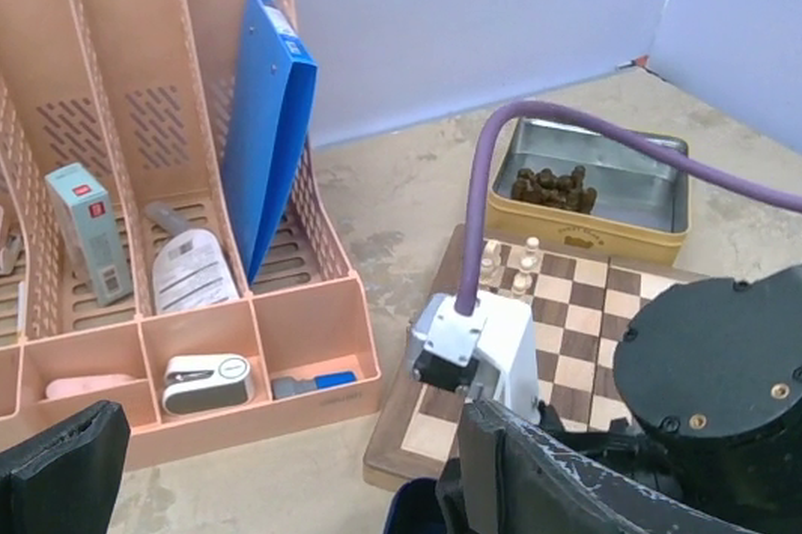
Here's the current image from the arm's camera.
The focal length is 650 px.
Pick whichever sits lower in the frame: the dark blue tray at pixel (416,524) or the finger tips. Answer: the dark blue tray at pixel (416,524)
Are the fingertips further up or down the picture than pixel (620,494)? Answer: up
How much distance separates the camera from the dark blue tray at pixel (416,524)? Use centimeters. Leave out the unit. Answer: 43.3
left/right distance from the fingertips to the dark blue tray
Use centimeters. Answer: 6.2 right
